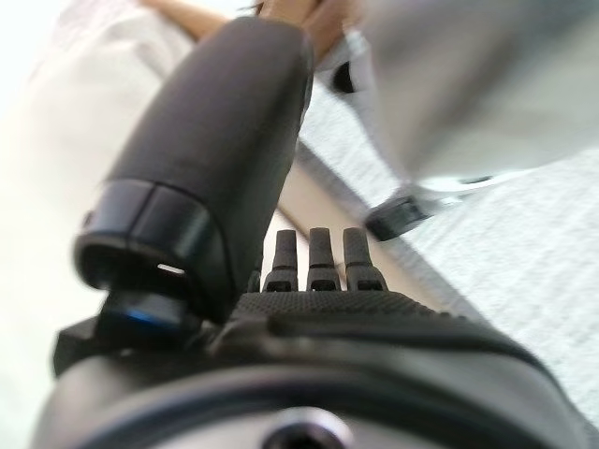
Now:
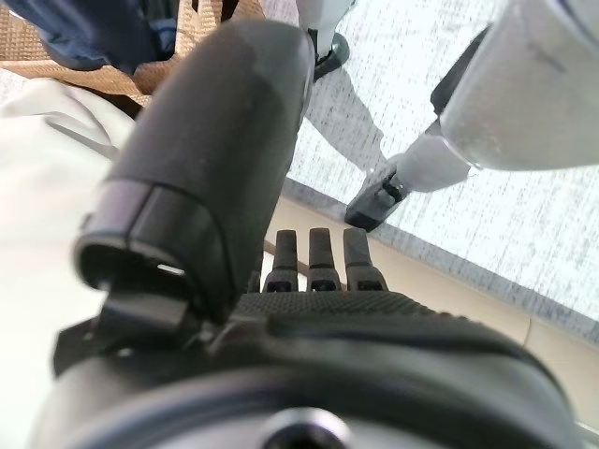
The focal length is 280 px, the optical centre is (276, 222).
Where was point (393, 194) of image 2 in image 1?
[416, 208]
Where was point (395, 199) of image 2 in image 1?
[416, 216]
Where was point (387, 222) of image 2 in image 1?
[403, 236]
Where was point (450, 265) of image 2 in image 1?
[449, 298]
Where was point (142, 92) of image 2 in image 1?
hidden
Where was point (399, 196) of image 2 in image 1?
[421, 215]
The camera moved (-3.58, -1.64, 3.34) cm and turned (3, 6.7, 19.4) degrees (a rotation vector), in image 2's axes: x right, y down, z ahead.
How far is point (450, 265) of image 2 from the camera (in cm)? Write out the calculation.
Match in image 1: (449, 298)
Lens distortion: small
Without the rotation = (449, 298) rotated by (-3, -6.7, -19.4) degrees = (425, 255)
Disparity in x = 425 - 450 = -25 px
Pixels from centre = 425 - 276 = 149 px
Depth = (focal length * move right - pixels from centre * move ahead) / disparity = (280 * (-3.58) - 149 * 3.34) / (-25) = (-1002.4 - 497.66) / (-25) = -1500.06 / (-25) = 60.0 cm
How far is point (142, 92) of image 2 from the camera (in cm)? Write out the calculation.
Match in image 1: hidden, so can't triangulate
Estimated depth ≈ 49.0 cm
